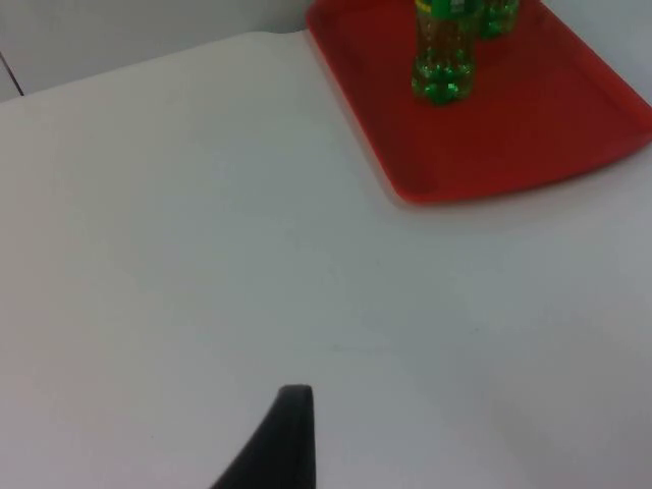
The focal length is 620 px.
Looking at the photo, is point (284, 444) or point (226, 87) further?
point (226, 87)

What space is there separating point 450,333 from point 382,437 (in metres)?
0.095

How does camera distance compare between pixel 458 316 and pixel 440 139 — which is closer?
pixel 458 316

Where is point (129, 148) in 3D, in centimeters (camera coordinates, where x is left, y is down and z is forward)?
(19.7, -10.6, 62.0)

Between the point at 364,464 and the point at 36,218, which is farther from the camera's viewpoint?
the point at 36,218

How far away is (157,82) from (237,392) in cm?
39.9

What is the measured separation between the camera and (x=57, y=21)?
64.3cm

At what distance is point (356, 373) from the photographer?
1.458ft

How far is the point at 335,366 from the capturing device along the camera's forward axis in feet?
1.474

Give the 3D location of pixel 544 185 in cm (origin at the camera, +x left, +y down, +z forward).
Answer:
(-18.7, -6.1, 54.9)

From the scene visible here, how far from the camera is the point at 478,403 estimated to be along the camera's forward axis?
42.3cm

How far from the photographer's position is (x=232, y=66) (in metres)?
0.698

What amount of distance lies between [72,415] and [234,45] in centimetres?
46.0

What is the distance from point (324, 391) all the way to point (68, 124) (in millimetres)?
412

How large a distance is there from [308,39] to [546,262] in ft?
1.294

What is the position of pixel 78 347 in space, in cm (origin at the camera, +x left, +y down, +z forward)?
(18.9, 6.9, 47.4)

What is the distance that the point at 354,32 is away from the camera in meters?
0.722

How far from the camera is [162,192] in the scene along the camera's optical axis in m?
0.577

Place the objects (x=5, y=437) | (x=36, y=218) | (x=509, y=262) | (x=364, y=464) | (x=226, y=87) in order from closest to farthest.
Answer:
(x=364, y=464) < (x=5, y=437) < (x=509, y=262) < (x=36, y=218) < (x=226, y=87)

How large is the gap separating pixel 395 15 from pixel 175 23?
0.252 metres

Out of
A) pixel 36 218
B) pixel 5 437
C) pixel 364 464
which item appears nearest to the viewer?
pixel 364 464

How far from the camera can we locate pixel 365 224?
21.02 inches

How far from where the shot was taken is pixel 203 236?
1.766ft
